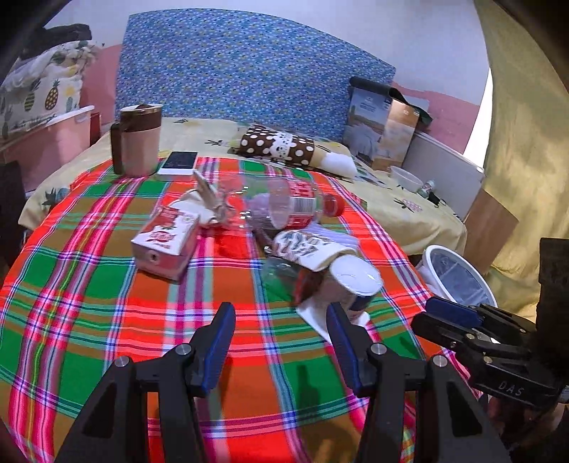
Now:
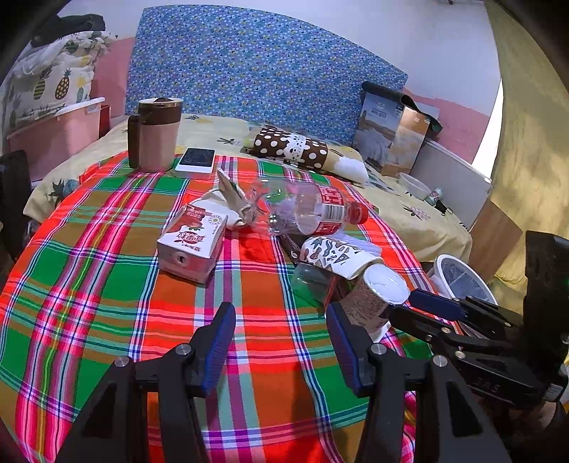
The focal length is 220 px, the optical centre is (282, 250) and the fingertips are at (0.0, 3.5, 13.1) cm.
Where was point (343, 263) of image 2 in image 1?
[310, 255]
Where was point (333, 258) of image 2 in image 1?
[302, 251]
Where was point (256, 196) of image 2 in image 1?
[225, 193]
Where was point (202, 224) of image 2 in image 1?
[175, 223]
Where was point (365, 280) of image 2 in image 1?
[332, 271]
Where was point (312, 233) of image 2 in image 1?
[284, 227]
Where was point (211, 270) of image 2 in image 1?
[183, 267]
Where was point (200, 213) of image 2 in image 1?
[173, 213]
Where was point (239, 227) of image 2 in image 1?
[213, 225]
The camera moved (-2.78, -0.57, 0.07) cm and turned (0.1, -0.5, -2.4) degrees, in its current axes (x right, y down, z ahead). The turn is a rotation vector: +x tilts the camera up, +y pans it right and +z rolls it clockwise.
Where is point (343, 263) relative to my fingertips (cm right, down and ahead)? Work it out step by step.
In image 1: (310, 255)
Lens distortion: small
Corrected for the turn = (310, 255) rotated by (-0.1, 0.5, 2.4) degrees = (312, 257)
Disparity in x = 312 - 343 = -31 px
Pixels from centre = 312 - 282 = 30 px
Depth = (focal length · move right - pixels from centre · move ahead) / disparity = (220 · (-2.78) - 30 · 0.07) / (-31) = (-611.6 - 2.1) / (-31) = -613.7 / (-31) = 19.8 cm
Right of the camera = (x - centre x) · depth / focal length = (343 - 282) · 19.8 / 220 = 5.5 cm
Down from the camera = (y - centre y) · depth / focal length = (263 - 250) · 19.8 / 220 = 1.2 cm
Offset = (right, down, depth) - fingertips = (5.5, 1.2, 19.8) - (0.0, 3.5, 13.1) = (5.5, -2.3, 6.7) cm
Between the fingers? no
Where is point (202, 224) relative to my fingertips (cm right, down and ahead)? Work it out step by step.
In image 1: (175, 223)
Lens distortion: too large to triangulate
Depth ≈ 20.7 cm
Right of the camera ≈ -7.9 cm
Down from the camera ≈ -2.5 cm
Offset = (right, down, depth) - fingertips = (-7.9, -2.5, 20.7) - (0.0, 3.5, 13.1) = (-7.9, -6.0, 7.6) cm
Between the fingers? no
